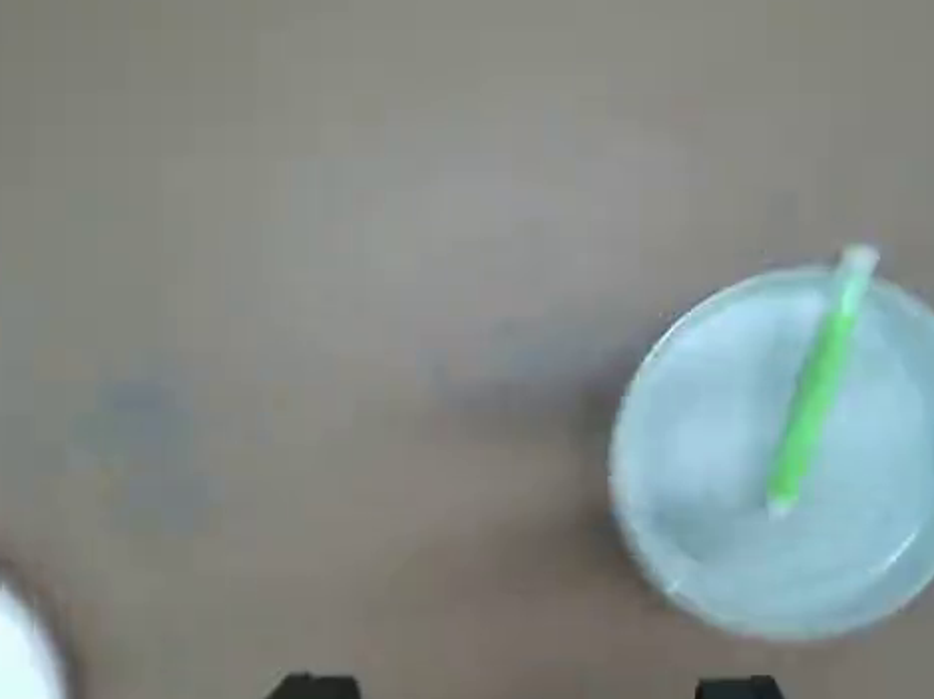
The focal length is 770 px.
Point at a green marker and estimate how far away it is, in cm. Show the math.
Position in the image: (825, 359)
Opposite edges: (774, 513), (863, 245)
Size in the image = sqrt((863 - 774)^2 + (513 - 245)^2) = 282 px
True size ≈ 13.7 cm
Distance from the camera = focal length * true size / size in the image = 770 * 13.7 / 282 = 37.4 cm
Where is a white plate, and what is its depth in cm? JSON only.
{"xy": [891, 492], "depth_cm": 39.3}
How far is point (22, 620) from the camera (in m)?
0.40
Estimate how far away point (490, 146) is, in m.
0.37
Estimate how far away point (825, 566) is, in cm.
40.0
